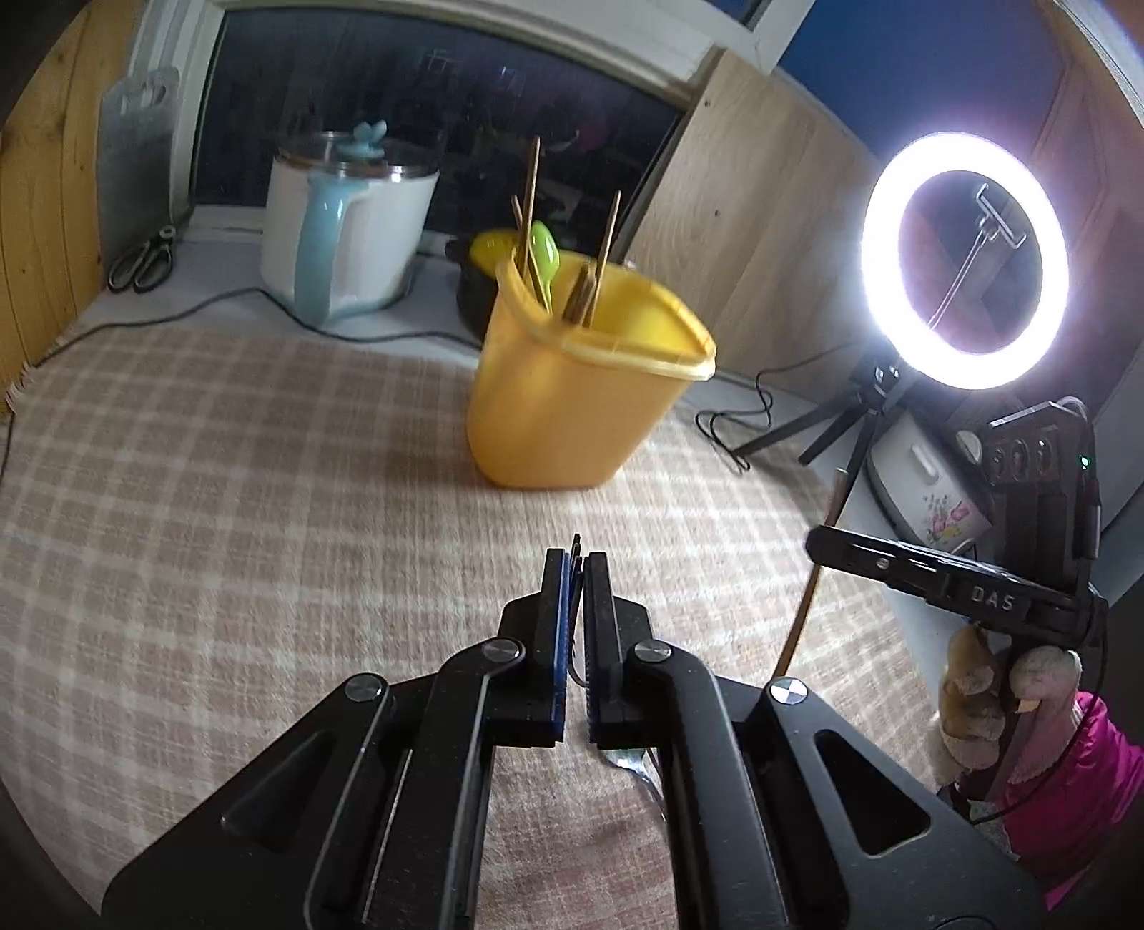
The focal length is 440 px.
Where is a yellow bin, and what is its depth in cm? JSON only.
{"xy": [565, 401], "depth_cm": 25.4}
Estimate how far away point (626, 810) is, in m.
0.187
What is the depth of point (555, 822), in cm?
17.1
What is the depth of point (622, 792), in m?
0.195
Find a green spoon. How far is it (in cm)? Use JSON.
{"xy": [545, 253], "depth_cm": 27.9}
